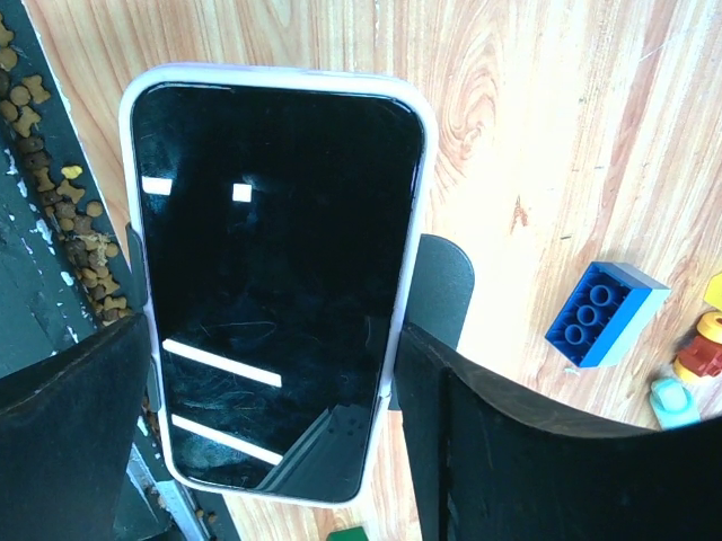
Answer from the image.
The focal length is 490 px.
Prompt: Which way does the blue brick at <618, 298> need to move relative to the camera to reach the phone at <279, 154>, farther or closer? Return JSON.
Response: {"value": "closer"}

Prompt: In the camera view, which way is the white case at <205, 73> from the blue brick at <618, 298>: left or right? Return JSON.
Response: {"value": "left"}

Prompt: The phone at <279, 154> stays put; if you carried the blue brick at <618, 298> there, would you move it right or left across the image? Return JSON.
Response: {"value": "left"}

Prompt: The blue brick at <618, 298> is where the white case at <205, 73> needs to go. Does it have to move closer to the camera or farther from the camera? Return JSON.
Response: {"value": "farther"}

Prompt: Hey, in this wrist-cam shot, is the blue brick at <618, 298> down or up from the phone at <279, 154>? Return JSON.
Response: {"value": "down"}

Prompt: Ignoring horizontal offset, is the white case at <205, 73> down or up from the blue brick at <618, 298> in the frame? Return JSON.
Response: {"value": "up"}

